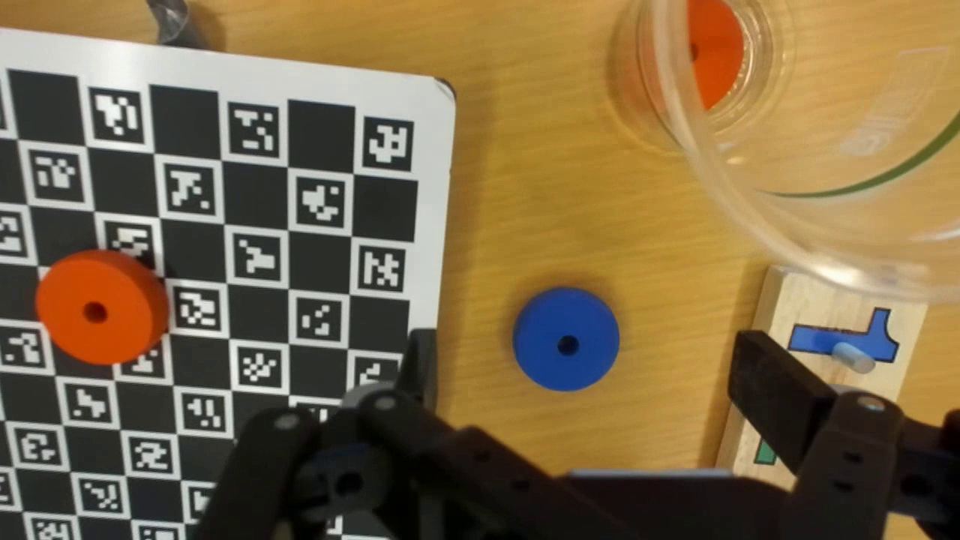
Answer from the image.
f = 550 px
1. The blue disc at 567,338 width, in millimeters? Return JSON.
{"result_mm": 37}
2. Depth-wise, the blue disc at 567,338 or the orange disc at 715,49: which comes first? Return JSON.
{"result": "orange disc"}
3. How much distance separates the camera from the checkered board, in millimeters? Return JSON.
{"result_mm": 179}
